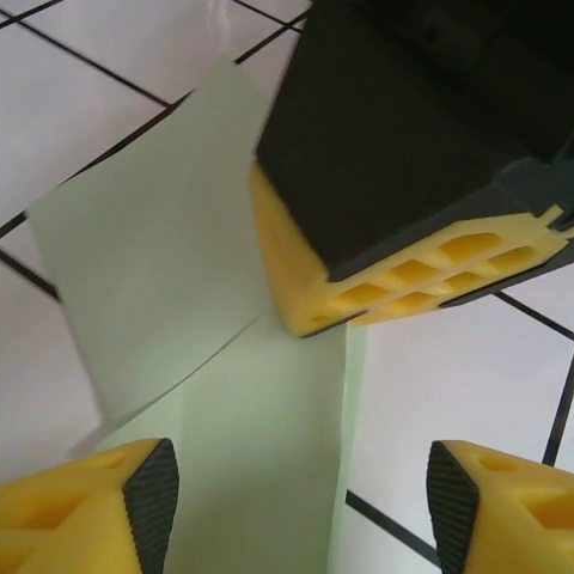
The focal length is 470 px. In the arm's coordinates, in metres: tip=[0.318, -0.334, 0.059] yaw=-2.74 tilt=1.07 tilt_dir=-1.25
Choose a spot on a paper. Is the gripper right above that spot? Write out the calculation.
Paper: at (154, 251)
Where the gripper would land: (274, 507)
Gap right in the image: about -0.047 m
Gap up in the image: about 0.085 m
Image right, in the arm's axes = (cos(yaw), sin(yaw)) = (cos(-2.74), sin(-2.74)) = (-0.920, -0.391)
Image up, in the arm's axes = (-sin(yaw), cos(yaw)) = (0.391, -0.920)
Move = gap right * image right + gap up * image up = -0.047 * (-0.920, -0.391) + 0.085 * (0.391, -0.920) = (0.076, -0.060) m
New position = tip + move = (0.318, -0.334) + (0.076, -0.060) = (0.394, -0.394) m
Length of the move = sqrt(0.076^2 + (-0.060)^2) = 0.097 m
Lined up (within 0.02 m)? 0.097 >= 0.02, so no
